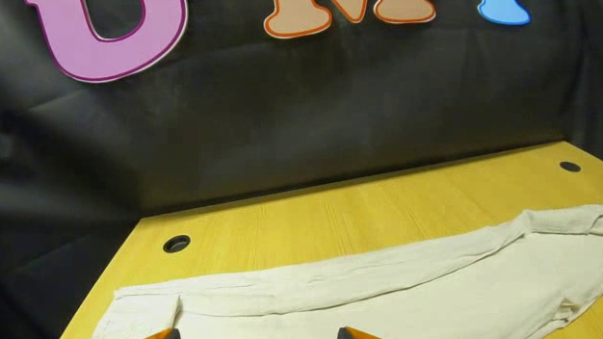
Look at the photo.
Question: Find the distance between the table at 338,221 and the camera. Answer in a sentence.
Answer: I'd say 50.4 centimeters.

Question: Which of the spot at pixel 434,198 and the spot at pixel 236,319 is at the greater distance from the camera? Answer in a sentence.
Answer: The spot at pixel 434,198 lies farther out.

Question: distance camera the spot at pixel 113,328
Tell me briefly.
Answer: Maybe 30.6 centimeters.

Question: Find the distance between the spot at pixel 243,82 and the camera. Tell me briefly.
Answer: Approximately 48.6 centimeters.

